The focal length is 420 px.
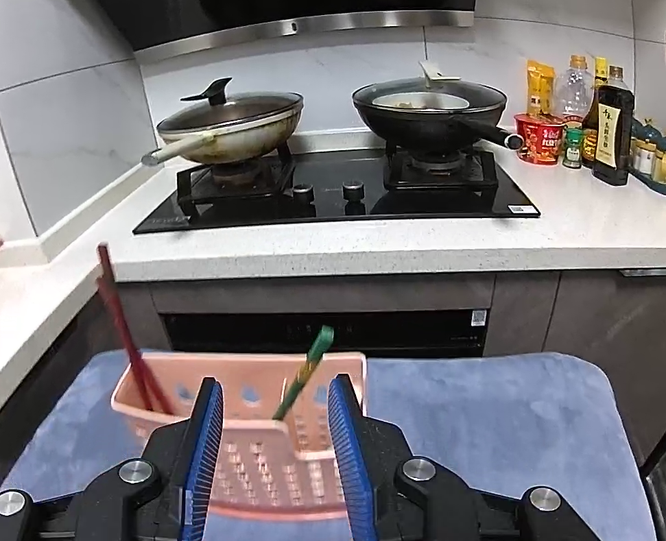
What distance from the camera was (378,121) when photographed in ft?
2.60

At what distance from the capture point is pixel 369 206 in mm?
762

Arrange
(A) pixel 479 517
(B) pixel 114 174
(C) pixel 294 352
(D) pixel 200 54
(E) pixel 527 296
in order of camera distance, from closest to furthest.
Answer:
(A) pixel 479 517 < (E) pixel 527 296 < (C) pixel 294 352 < (B) pixel 114 174 < (D) pixel 200 54

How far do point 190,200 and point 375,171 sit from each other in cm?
41.0

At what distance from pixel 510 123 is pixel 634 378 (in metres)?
0.73

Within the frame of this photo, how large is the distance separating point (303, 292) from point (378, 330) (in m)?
0.15

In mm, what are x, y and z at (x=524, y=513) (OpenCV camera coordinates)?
(38, 45, 66)

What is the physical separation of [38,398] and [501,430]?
631mm

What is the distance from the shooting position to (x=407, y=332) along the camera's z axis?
72.8 centimetres

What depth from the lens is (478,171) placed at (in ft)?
2.80

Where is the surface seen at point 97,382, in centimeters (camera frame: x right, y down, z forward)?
(-31.3, 15.0, 49.3)

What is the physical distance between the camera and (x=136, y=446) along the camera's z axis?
1.336 feet

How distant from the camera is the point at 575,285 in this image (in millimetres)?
647

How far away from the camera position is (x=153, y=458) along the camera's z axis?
0.08m

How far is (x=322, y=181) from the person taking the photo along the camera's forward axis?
0.90 metres

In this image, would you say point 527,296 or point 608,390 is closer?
point 608,390

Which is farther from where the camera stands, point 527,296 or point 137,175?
point 137,175

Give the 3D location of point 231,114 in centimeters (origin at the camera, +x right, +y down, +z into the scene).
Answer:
(-19.3, -30.9, 78.3)

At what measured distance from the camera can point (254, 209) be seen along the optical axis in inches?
31.56

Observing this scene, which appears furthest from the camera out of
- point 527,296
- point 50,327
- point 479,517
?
point 527,296

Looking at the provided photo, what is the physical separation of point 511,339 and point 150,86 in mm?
1137

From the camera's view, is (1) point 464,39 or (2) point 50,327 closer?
(2) point 50,327

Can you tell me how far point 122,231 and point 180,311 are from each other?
0.749ft
